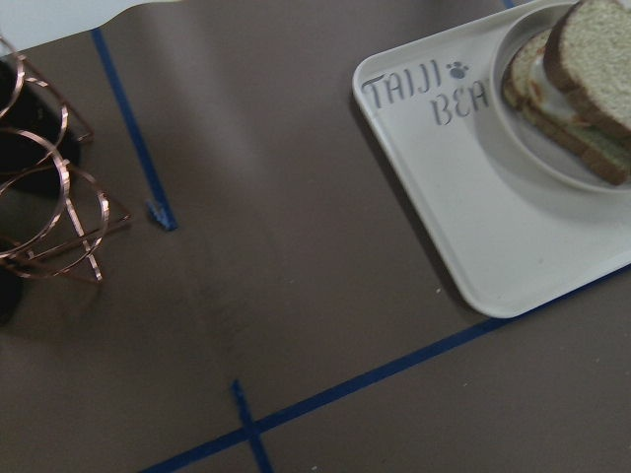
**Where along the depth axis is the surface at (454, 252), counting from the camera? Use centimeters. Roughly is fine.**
39 cm

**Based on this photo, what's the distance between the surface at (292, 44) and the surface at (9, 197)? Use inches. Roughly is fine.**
11 in

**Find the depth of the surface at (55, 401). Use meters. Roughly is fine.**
0.35 m

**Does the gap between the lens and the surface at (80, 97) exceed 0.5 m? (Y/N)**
N

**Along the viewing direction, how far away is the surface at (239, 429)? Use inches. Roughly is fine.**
14 in

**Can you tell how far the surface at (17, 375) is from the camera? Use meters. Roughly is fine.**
0.35 m

